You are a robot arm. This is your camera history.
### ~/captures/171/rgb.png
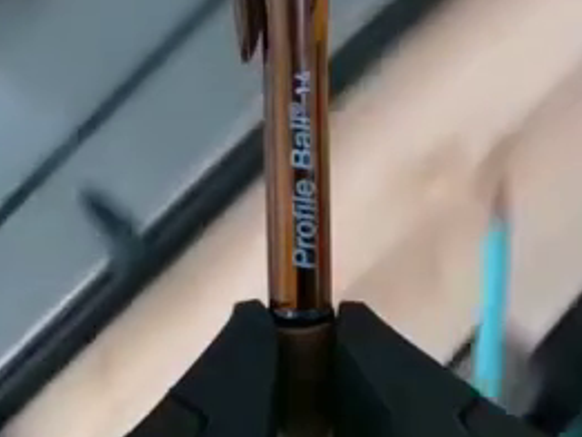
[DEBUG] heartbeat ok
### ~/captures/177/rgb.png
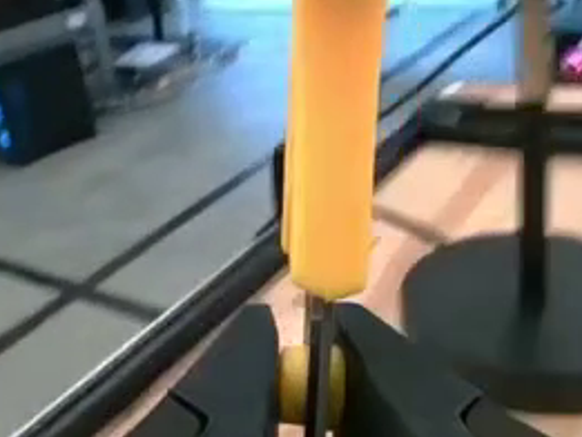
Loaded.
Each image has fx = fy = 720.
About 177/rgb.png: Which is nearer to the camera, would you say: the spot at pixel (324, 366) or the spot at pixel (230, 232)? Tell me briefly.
The nearer one is the spot at pixel (324, 366).

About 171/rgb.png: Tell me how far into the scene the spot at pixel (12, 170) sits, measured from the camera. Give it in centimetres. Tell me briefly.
Around 210.5 cm.

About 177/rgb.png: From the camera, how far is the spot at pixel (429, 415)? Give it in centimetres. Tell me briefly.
It's roughly 7.2 cm from the lens.

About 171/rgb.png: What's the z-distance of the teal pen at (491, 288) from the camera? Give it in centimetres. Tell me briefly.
33.0 cm.

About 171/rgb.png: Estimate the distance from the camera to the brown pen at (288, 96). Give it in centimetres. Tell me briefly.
Maybe 9.7 cm.

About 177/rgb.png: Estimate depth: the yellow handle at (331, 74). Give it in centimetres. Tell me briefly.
The depth is 8.1 cm.

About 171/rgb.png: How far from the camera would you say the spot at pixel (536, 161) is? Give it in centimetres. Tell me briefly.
That's 34.8 cm.

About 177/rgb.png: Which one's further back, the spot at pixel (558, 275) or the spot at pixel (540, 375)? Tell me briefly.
The spot at pixel (558, 275) is more distant.

